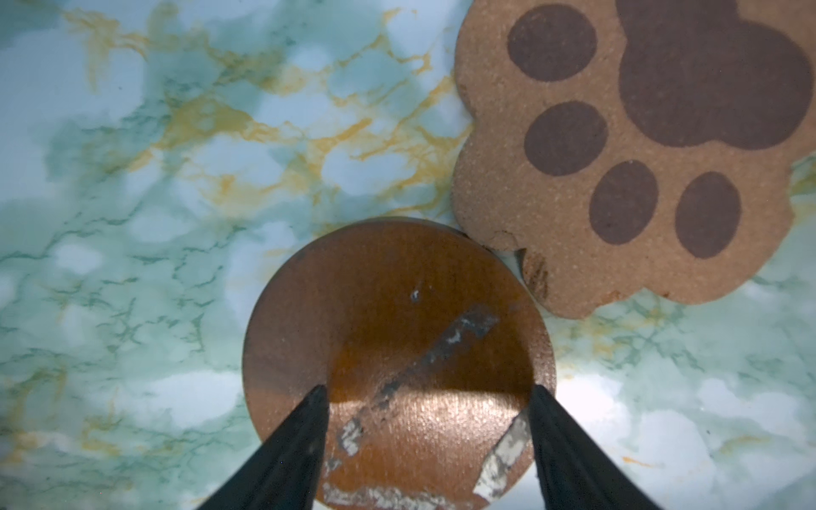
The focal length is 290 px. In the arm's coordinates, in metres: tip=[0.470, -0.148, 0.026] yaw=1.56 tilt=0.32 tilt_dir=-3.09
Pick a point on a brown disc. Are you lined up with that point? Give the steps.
Brown disc: pixel (398, 335)
Spot straight below the gripper: (421, 394)
Gap right in the picture ≈ -0.008 m
Gap up in the picture ≈ 0.021 m
Picture right, in the arm's axes = (cos(yaw), sin(yaw)) = (cos(1.56), sin(1.56)) = (0.011, 1.000)
Picture up, in the arm's axes = (-sin(yaw), cos(yaw)) = (-1.000, 0.011)
Move = gap right × picture right + gap up × picture up = -0.008 × (0.011, 1.000) + 0.021 × (-1.000, 0.011) = (-0.021, -0.008) m
Target = tip + move = (0.470, -0.148) + (-0.021, -0.008) = (0.449, -0.156) m
Distance to move = √((-0.021)² + (-0.008)²) = 0.022 m
Lined up (within 0.02 m)? 0.022 ≥ 0.02, so no
